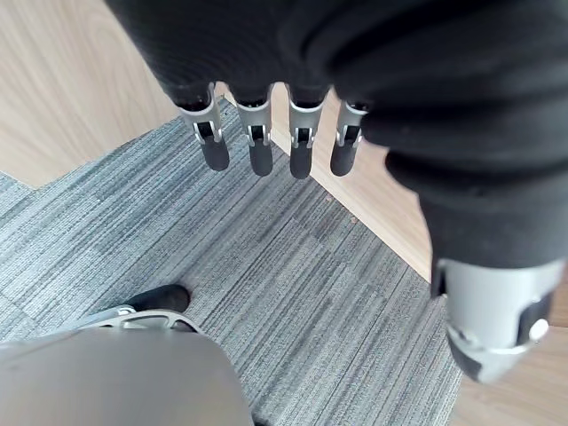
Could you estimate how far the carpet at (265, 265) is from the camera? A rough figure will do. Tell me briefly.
Around 60 centimeters.
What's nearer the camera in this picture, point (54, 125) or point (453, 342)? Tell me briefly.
point (453, 342)
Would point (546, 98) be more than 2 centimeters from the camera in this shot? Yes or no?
Yes
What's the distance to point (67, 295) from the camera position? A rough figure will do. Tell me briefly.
I'd say 49 centimeters.
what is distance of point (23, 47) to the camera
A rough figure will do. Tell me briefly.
Point (23, 47) sits about 27 centimeters away.
